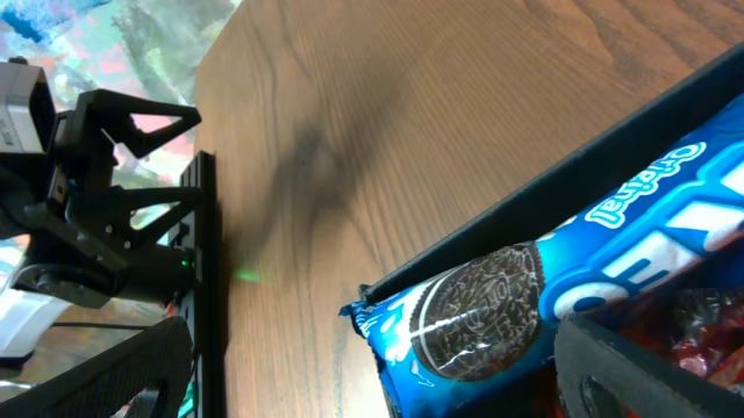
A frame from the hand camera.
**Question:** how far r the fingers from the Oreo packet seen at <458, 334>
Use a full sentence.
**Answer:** The straight-line distance between the gripper tips and the Oreo packet seen at <458, 334> is 3.4 cm.

